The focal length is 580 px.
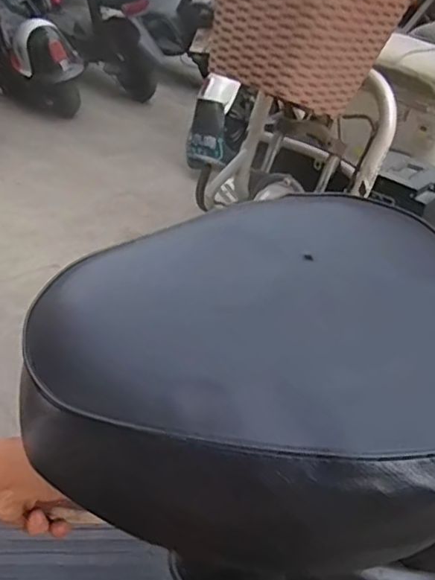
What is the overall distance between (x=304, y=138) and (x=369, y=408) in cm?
118.2

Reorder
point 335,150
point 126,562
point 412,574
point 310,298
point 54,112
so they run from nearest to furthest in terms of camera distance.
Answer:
1. point 310,298
2. point 412,574
3. point 126,562
4. point 335,150
5. point 54,112

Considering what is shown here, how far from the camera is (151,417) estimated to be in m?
0.286

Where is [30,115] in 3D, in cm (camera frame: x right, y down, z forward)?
(-85.4, -79.8, 273.0)

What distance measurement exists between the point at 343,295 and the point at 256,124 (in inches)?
48.64

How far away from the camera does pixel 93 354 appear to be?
12.62 inches

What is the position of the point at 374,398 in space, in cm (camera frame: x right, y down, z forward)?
(8.2, 5.7, 29.5)

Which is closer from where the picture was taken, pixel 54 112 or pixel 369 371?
pixel 369 371

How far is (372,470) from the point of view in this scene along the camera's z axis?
0.264m

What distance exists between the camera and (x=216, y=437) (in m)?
0.275

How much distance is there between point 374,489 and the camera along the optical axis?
10.38 inches

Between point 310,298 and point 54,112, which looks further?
point 54,112

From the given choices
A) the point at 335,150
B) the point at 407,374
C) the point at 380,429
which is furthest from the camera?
the point at 335,150

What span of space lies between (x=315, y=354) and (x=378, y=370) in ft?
0.117

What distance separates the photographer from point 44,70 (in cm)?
268.7

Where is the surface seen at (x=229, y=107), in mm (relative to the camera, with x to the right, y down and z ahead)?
(48, -689, 2239)

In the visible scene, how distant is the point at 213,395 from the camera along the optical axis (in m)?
0.291

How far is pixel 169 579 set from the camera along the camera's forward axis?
1.976 ft

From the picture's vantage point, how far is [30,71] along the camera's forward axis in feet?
8.840

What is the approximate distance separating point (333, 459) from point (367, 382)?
0.184 feet

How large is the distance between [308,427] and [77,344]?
13.8cm

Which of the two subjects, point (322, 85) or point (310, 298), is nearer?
point (310, 298)

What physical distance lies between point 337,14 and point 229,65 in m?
0.222
